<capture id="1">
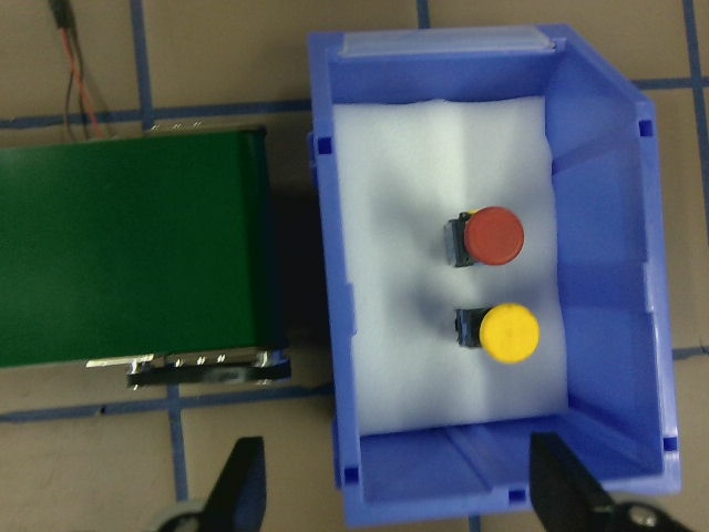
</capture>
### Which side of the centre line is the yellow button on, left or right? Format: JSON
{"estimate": "right"}

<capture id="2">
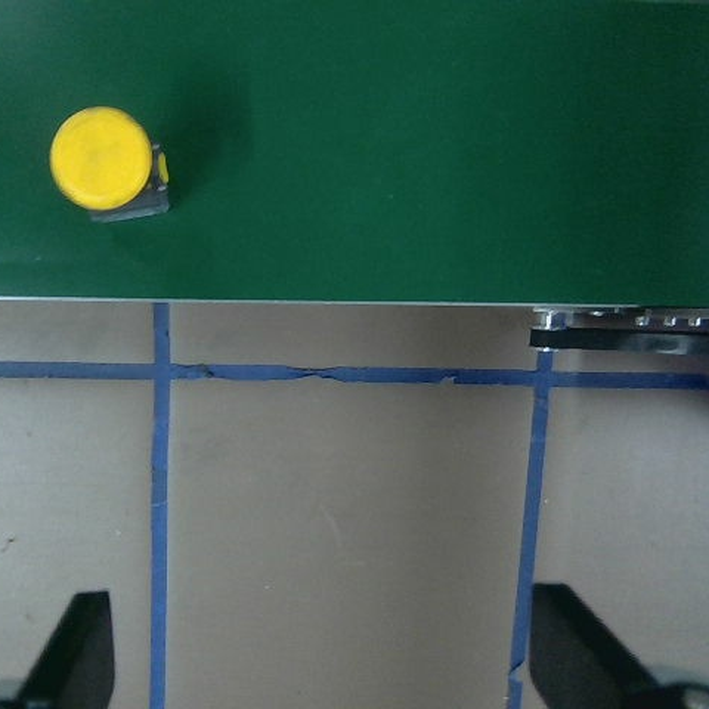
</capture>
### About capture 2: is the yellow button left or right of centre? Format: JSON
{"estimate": "left"}

